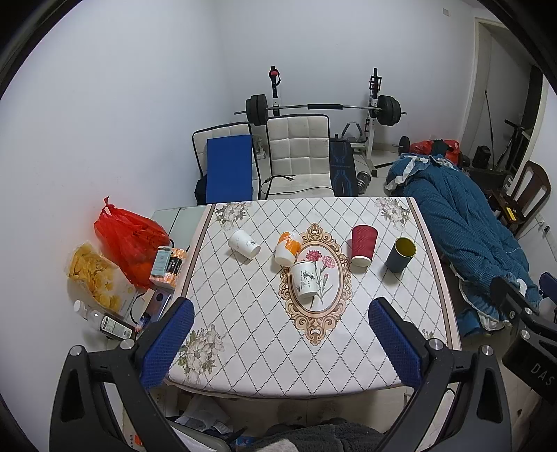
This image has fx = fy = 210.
depth of the spot at (364, 119): 2.0 m.
depth of the spot at (346, 328): 0.5 m.
range the spot at (302, 88) to the spot at (364, 119): 0.8 m.
depth reading for the spot at (313, 415): 0.9 m.
range to the spot at (388, 271): 0.6 m.
the spot at (302, 88) depth value: 1.8 m.
the spot at (266, 158) distance to camera: 2.3 m.
